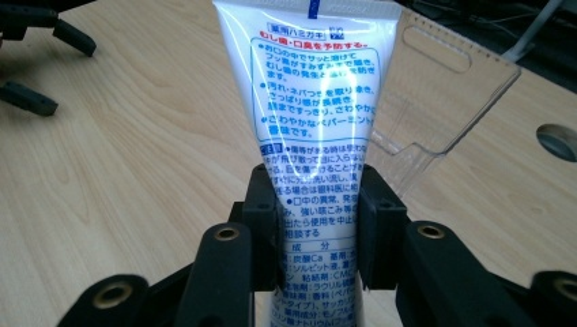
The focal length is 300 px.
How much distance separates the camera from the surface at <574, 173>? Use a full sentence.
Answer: The depth of the surface at <574, 173> is 28.1 centimeters.
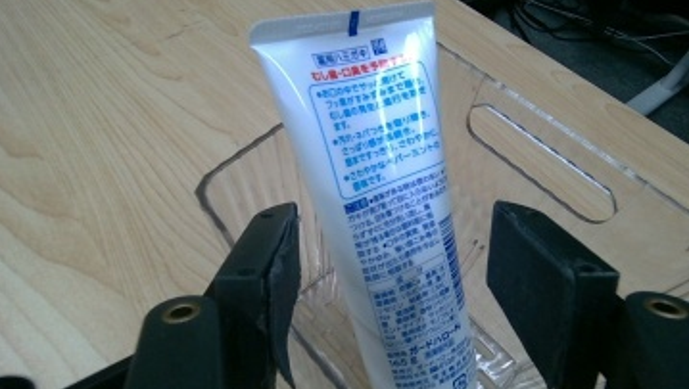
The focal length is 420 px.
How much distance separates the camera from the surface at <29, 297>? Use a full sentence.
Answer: The depth of the surface at <29, 297> is 20.0 centimeters.
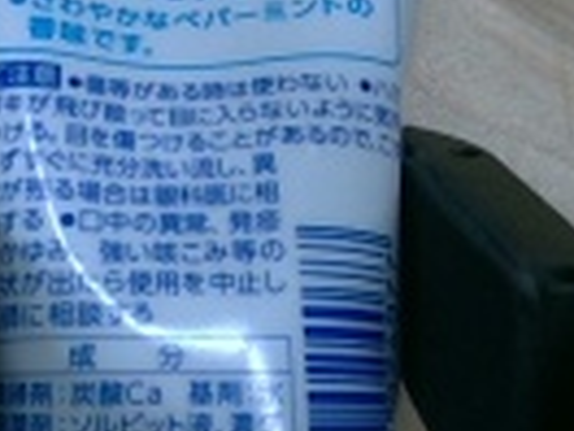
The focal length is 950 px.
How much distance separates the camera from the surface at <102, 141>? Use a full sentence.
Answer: The depth of the surface at <102, 141> is 7.9 centimeters.
